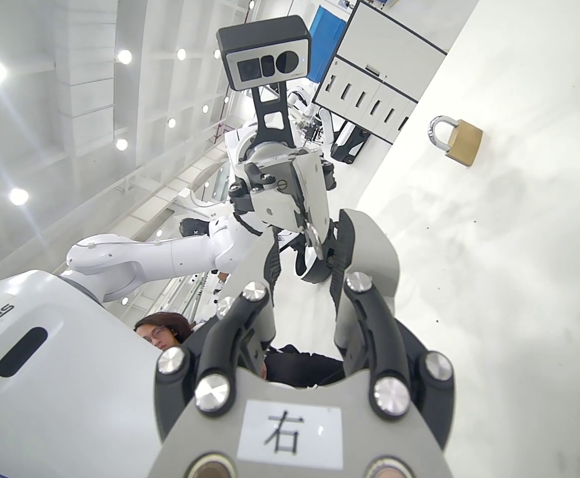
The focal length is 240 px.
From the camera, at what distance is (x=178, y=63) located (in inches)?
183.31

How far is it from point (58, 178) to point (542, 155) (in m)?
5.222

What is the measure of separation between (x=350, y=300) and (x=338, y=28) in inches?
105.96

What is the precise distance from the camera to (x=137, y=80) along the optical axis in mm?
3978

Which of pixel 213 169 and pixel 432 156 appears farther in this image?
pixel 213 169

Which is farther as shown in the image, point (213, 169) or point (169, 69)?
point (213, 169)

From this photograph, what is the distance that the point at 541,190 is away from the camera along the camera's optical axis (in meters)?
0.177

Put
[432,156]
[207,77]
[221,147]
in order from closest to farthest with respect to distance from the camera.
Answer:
[432,156], [207,77], [221,147]

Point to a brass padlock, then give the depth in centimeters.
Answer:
[456,140], 25.9 centimeters

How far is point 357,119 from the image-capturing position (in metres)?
2.237

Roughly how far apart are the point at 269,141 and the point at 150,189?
6558 millimetres

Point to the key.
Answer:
(313, 237)

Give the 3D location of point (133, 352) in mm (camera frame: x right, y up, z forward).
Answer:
(-251, -183, 385)

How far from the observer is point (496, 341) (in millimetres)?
175

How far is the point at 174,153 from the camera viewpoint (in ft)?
19.711

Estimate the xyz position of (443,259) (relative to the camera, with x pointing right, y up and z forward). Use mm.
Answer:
(171, -22, 261)

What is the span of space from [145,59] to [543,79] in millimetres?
5523

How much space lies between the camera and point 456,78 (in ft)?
1.156

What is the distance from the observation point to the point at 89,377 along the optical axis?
323 millimetres
